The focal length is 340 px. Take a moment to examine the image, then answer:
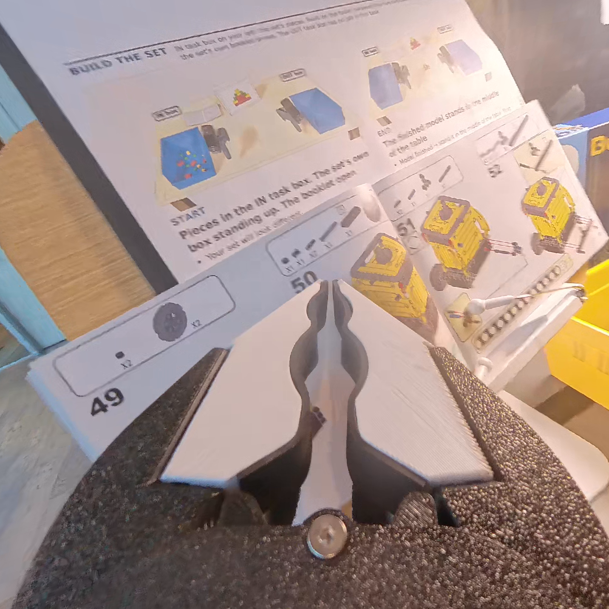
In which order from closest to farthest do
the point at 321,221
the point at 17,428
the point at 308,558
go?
the point at 308,558, the point at 321,221, the point at 17,428

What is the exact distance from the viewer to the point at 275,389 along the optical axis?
8.3 centimetres

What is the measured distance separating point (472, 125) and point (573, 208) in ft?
0.35

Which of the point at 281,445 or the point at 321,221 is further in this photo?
the point at 321,221

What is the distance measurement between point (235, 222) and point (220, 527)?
14.7 centimetres

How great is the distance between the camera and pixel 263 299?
0.16 metres

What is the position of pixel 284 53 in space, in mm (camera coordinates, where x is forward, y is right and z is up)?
(200, -10, 139)

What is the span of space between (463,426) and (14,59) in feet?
0.74

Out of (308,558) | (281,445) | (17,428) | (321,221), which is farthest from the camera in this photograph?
(17,428)

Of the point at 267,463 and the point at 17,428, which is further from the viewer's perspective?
the point at 17,428

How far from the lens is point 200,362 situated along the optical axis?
3.68 inches

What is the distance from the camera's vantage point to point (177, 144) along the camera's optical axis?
0.18 meters

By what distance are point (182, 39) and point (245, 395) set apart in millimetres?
196

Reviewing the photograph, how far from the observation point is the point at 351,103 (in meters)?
0.20

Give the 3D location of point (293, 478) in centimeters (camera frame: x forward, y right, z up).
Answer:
(7.1, -0.2, -3.7)

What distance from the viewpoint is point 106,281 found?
0.516 ft

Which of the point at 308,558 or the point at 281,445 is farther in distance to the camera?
the point at 281,445

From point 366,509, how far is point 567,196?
275 millimetres

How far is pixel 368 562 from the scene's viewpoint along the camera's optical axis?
47 millimetres

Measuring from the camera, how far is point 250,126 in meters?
0.19

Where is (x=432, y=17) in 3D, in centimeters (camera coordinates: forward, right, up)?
(23.1, 8.7, 19.1)

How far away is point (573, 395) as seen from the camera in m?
0.33
